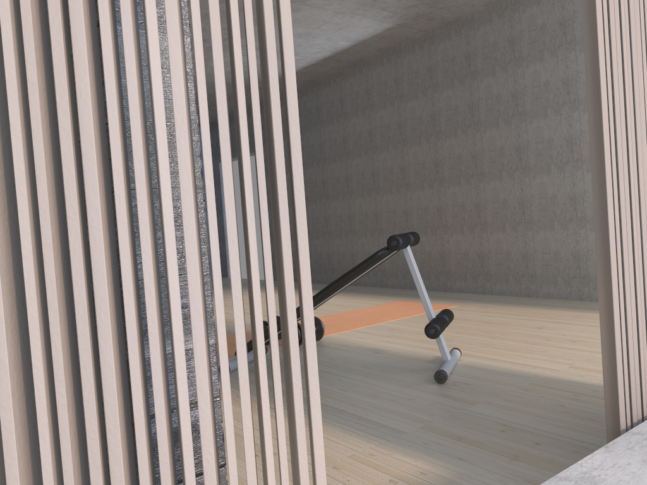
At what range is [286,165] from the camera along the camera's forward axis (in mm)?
8272

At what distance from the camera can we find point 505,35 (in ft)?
17.1

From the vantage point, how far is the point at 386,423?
2286 millimetres

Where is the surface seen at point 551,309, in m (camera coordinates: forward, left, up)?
(4.54, -1.85, -0.54)

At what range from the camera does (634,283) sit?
57.9 inches

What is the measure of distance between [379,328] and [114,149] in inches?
148

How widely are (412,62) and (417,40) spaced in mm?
239

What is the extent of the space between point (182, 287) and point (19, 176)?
2.20 ft

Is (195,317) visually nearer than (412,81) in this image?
Yes

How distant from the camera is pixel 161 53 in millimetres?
1238

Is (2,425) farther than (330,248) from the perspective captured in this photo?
No

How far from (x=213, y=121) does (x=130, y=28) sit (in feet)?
31.1

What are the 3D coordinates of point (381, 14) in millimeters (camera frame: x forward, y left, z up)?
(5310, -548, 2159)

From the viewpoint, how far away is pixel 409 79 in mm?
6210

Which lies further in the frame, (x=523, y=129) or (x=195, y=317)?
(x=523, y=129)

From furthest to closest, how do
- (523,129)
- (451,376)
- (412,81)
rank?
(412,81)
(523,129)
(451,376)

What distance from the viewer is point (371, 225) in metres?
6.91

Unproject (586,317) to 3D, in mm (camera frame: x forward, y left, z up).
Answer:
(4108, -1925, -554)

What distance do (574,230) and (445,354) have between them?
2521 millimetres

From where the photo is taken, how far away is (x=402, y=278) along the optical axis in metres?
6.55

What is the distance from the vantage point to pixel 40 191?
62cm

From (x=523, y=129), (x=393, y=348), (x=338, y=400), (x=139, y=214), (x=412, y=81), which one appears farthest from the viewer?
(x=412, y=81)

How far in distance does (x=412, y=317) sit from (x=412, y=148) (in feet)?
7.64
